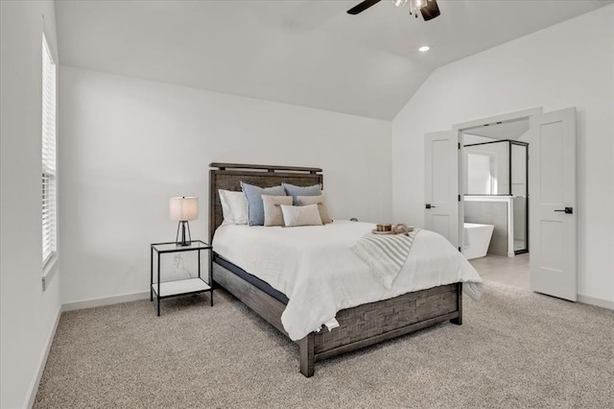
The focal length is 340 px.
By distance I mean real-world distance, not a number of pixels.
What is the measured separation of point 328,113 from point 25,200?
417cm

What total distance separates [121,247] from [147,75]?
1909 mm

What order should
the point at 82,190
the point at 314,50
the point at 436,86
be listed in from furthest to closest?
the point at 436,86 → the point at 314,50 → the point at 82,190

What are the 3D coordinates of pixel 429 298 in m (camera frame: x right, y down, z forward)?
(1.00, 0.77, 2.76)

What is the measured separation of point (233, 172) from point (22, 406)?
2996 mm

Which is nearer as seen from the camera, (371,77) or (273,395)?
(273,395)

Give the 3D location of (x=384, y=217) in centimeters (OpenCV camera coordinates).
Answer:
(134, 22, 585)

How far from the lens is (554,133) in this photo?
3777 millimetres

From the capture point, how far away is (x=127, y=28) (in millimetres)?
3264

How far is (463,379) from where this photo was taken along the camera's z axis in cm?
208

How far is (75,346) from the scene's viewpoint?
8.38 ft

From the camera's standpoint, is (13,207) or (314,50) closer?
(13,207)

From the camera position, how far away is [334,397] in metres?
1.90

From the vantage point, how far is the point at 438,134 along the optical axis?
16.7 feet

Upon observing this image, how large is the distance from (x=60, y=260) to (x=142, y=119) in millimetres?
1669

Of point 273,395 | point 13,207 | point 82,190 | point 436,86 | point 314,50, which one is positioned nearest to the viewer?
point 13,207

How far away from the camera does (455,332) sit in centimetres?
279

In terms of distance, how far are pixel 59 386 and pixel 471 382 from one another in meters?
2.48

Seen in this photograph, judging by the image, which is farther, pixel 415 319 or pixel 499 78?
pixel 499 78

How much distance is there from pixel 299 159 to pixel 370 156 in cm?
143

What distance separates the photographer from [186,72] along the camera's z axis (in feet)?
12.6

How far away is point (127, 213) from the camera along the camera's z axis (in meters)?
3.67

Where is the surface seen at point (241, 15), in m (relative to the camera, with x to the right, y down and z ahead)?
(-0.68, -1.94, 3.46)
